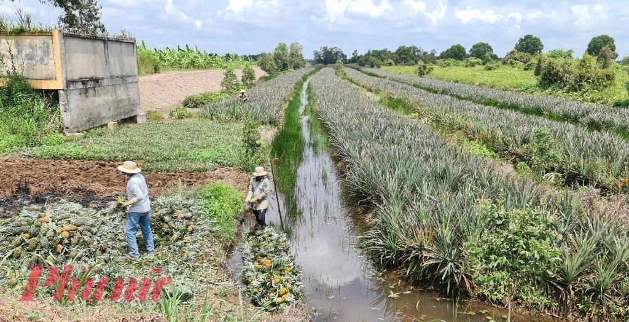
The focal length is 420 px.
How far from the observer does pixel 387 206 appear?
243 inches

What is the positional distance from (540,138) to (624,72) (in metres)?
32.1

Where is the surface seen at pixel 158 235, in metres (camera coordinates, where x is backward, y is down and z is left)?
(-5.63, 1.01, 2.12)

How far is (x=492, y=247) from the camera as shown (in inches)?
146

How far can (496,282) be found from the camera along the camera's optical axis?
4535 mm

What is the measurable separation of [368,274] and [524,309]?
1915mm

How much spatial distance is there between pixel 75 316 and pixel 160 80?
77.2ft

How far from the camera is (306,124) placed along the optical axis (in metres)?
17.6

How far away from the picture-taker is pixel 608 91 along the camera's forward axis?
22.3m

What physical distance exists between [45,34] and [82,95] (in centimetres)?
178

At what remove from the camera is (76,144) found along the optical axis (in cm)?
1020

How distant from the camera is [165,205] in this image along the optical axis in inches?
232

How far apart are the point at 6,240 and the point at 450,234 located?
5017 millimetres

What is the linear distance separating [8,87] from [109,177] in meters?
5.30

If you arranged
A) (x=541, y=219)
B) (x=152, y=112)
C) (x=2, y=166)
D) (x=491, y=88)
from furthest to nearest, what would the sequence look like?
(x=491, y=88), (x=152, y=112), (x=2, y=166), (x=541, y=219)

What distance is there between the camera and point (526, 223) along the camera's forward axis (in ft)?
11.3

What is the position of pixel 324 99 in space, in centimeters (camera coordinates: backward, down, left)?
(-2088, -310, -51)

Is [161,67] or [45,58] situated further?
[161,67]

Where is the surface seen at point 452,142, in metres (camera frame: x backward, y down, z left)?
(-10.98, -0.48, -3.65)

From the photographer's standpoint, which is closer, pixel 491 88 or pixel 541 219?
pixel 541 219

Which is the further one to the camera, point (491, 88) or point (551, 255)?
point (491, 88)

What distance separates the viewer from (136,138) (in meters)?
11.1

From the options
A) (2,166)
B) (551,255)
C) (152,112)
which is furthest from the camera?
(152,112)
